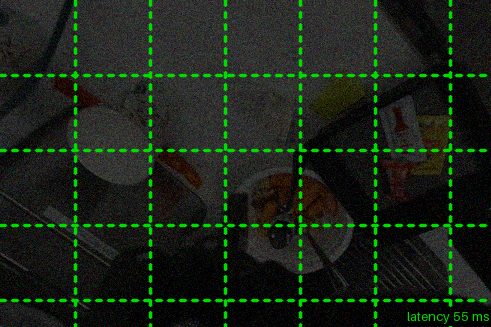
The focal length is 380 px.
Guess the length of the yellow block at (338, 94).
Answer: 60 mm
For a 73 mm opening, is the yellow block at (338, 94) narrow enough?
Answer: yes
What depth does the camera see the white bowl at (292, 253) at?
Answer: 508 mm
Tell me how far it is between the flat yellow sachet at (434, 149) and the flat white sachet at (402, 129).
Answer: 44 mm
